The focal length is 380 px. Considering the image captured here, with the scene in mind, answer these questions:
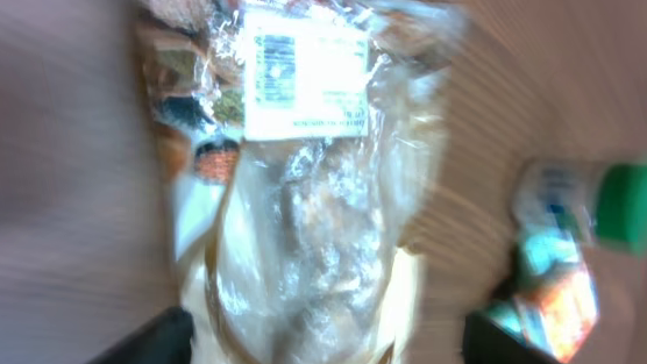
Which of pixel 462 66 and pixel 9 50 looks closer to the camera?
pixel 9 50

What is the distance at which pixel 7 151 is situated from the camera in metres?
0.12

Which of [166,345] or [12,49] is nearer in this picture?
[166,345]

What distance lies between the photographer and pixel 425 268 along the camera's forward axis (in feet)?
0.85

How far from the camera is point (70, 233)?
13.1cm

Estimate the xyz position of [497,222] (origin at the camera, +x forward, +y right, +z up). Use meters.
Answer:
(0.316, 0.149, -0.035)

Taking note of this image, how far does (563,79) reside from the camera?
0.37 meters

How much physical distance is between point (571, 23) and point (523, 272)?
0.837 ft

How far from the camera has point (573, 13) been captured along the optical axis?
371 millimetres

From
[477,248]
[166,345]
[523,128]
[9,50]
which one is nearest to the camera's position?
[166,345]

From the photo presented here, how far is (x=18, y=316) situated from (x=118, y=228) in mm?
39

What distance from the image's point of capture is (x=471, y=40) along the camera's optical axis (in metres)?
0.27

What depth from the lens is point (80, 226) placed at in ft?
0.44

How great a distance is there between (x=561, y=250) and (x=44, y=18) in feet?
1.24

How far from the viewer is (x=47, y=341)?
13.0 centimetres

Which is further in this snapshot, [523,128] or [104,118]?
[523,128]

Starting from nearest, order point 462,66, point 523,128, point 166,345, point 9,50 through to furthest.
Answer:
point 166,345 < point 9,50 < point 462,66 < point 523,128

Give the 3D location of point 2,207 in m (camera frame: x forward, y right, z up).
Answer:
(0.120, -0.099, -0.008)

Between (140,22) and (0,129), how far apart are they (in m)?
0.06

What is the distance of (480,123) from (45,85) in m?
0.26

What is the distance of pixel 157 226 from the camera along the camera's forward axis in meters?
0.15

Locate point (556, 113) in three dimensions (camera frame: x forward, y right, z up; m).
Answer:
(0.371, 0.236, 0.069)

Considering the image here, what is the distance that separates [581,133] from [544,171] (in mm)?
163
